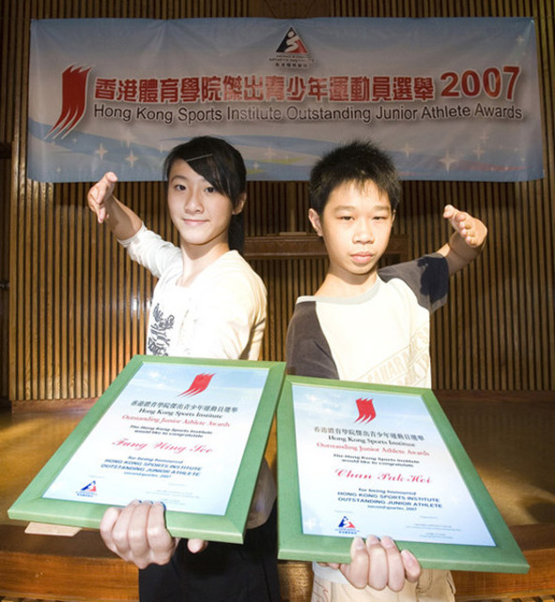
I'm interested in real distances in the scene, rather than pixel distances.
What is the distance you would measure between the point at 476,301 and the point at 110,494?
5.27 m

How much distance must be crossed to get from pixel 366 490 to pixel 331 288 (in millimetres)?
645

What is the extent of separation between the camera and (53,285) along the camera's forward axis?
17.0 ft

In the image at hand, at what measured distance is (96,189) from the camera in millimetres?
1300

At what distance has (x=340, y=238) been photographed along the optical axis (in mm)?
1230

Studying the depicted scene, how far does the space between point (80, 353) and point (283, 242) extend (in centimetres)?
284

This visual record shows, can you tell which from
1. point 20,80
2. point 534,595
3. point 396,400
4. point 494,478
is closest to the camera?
point 396,400

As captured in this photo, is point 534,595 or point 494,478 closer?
point 534,595

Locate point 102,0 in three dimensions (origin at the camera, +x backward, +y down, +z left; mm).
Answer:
(-5074, -3273, 1900)

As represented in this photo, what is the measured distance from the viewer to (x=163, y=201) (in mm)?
5359

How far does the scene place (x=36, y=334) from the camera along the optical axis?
5117 millimetres

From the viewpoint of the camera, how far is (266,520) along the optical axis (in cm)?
114

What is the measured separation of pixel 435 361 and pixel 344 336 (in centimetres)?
449

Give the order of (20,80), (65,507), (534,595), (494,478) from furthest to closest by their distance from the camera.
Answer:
1. (20,80)
2. (494,478)
3. (534,595)
4. (65,507)

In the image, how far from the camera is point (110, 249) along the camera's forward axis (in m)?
5.23

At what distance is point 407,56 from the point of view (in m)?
4.11

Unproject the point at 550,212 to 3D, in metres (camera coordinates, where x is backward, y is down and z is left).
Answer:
(-5.27, -1.00, -3.09)

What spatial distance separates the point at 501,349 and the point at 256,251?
3217 mm

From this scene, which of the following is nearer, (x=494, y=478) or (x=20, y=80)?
(x=494, y=478)

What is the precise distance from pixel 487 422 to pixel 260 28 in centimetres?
398

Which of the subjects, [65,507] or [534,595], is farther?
[534,595]

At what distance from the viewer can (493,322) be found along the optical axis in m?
5.31

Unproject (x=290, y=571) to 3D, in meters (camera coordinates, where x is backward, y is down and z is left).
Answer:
(-1.56, 0.91, -0.04)
